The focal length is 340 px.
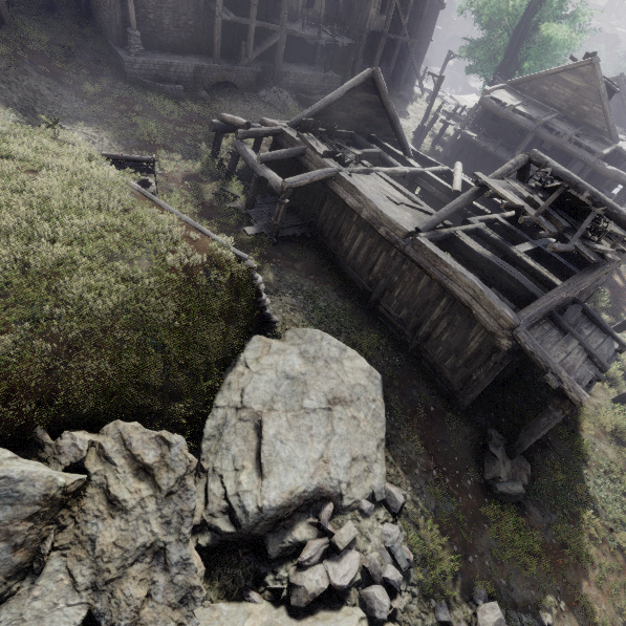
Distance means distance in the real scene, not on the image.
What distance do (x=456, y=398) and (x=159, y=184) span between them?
15.4m

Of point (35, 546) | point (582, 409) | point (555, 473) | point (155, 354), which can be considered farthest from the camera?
point (582, 409)

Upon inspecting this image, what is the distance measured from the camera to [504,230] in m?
15.4

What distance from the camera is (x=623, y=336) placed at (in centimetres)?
1824

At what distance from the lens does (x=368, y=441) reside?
940cm

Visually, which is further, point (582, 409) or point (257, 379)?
point (582, 409)

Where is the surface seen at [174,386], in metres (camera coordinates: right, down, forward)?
(-3.33, 1.76, 8.11)

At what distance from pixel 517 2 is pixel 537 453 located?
37.9 metres

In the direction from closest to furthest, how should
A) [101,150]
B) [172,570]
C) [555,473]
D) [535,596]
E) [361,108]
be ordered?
[172,570] → [535,596] → [555,473] → [101,150] → [361,108]

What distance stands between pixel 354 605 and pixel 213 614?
2.89 meters

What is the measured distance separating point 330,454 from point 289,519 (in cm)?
168

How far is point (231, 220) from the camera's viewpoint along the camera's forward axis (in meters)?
15.1

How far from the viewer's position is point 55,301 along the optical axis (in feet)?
22.1

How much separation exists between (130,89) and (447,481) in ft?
80.9

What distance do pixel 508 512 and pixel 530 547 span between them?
936mm

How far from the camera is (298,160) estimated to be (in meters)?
15.6

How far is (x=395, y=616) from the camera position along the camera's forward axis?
24.8 ft

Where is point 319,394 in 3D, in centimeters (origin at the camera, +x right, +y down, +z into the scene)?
(17, 222, 922)

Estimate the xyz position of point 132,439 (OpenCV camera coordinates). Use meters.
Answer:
(-3.40, 2.39, 6.39)

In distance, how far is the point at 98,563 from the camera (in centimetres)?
558

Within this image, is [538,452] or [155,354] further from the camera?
[538,452]

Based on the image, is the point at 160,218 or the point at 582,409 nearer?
the point at 160,218

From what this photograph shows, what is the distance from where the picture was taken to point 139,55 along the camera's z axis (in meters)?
19.1
